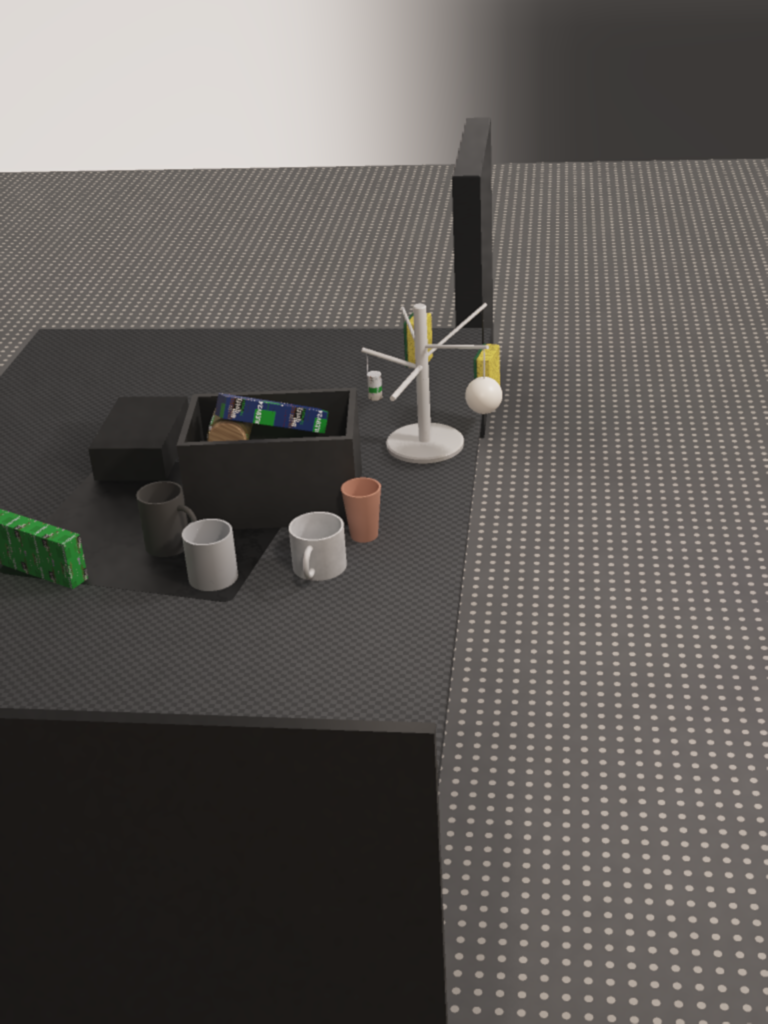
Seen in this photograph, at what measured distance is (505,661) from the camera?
125.45 inches

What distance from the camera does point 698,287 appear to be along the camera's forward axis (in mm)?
5108

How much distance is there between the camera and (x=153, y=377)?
9.690 ft

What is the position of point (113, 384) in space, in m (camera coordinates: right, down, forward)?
(-0.586, -0.276, 2.933)

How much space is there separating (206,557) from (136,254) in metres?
3.824

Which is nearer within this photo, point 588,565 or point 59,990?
point 59,990

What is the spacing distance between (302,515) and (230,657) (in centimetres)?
31.0

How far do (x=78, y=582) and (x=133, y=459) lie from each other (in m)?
0.355

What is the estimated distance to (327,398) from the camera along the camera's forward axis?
2461 mm

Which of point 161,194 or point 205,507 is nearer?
point 205,507

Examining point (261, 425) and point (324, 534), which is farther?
point (261, 425)

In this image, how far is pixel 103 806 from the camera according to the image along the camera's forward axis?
1762 mm

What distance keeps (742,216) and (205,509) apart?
13.326 feet

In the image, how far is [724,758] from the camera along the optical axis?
2.859m

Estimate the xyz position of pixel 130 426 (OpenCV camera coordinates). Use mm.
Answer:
(-487, -164, 2598)

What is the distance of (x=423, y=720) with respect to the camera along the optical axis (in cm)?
191.1

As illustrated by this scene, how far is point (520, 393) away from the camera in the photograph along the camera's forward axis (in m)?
4.409

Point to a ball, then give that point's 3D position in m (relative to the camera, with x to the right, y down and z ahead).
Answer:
(483, 395), at (0.179, -0.210, 2.434)
